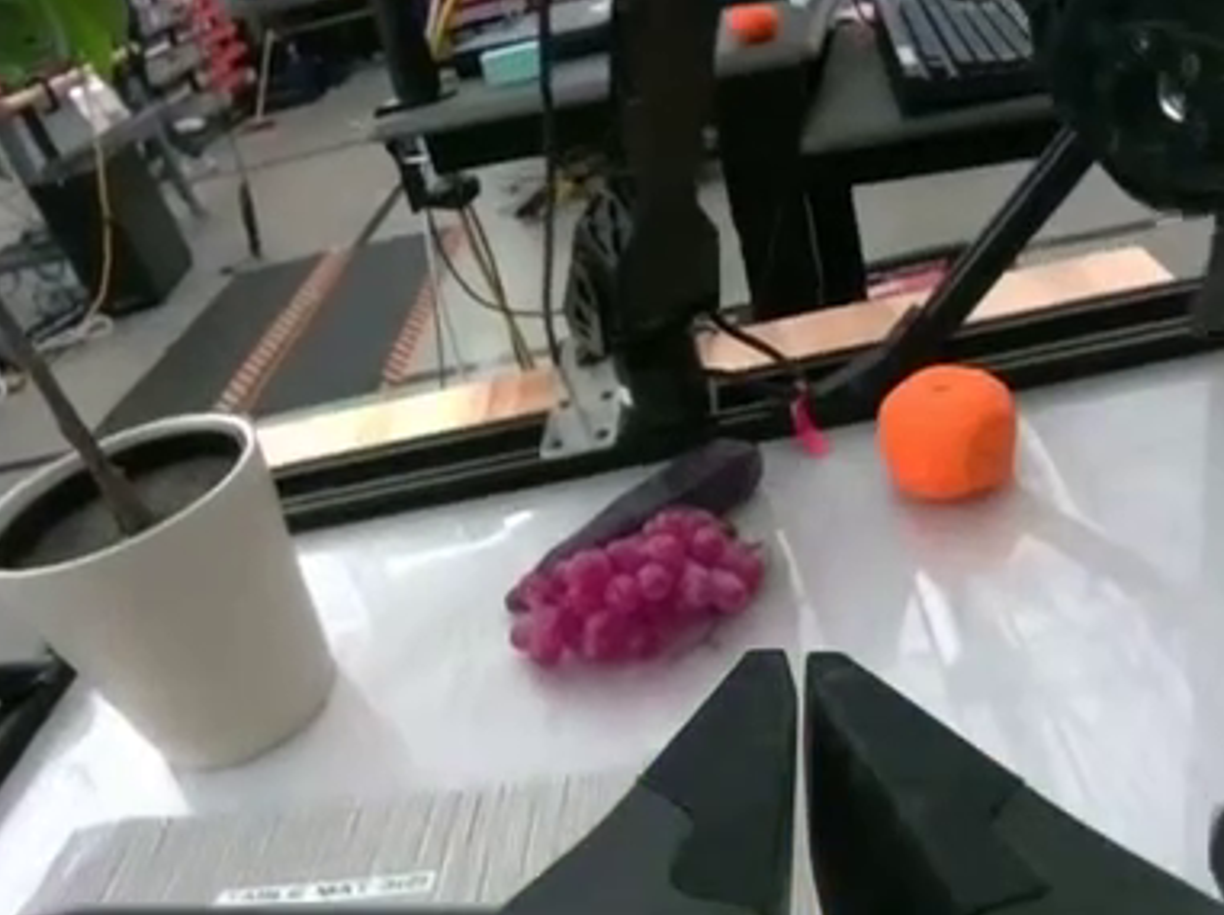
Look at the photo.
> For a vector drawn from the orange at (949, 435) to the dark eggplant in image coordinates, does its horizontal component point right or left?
Left
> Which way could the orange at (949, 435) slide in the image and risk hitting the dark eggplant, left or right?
Left
